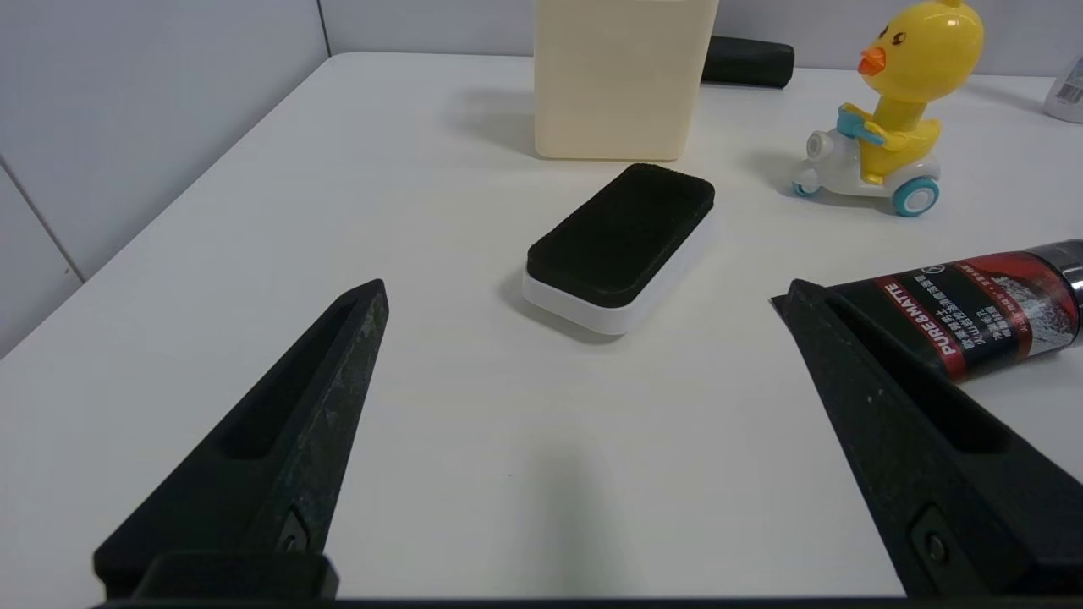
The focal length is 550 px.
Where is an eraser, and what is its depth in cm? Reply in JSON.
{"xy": [611, 260], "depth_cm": 25.4}
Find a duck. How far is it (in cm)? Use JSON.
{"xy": [919, 60], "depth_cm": 29.4}
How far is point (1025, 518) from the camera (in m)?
0.065
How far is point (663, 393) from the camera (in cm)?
23.4
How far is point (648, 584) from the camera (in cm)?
17.5
